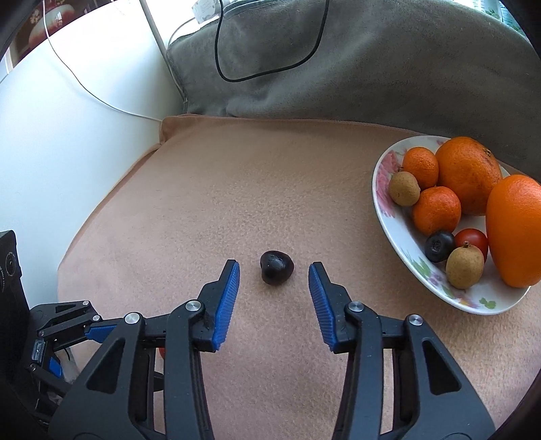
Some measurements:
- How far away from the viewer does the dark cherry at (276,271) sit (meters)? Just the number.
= 0.137
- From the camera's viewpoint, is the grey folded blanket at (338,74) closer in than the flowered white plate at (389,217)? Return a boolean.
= False
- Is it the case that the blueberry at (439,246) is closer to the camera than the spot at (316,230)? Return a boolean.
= True
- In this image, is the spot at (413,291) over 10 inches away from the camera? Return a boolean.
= False
